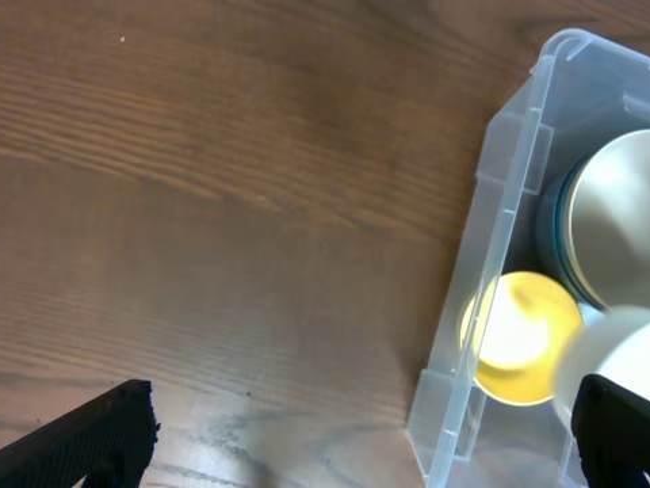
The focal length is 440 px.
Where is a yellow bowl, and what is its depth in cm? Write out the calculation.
Location: (528, 309)
Edge pixels: (496, 399), (546, 276)
Span in the image = sqrt((546 - 496)^2 + (399 - 276)^2) = 133 px
Real span: about 12.1 cm
Distance = focal length * real span / span in the image = 440 * 12.1 / 133 = 40.0 cm
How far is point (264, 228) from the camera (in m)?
0.425
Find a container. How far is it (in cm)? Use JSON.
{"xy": [600, 92], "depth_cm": 38.6}
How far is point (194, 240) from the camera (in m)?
0.413
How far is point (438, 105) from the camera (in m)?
0.463
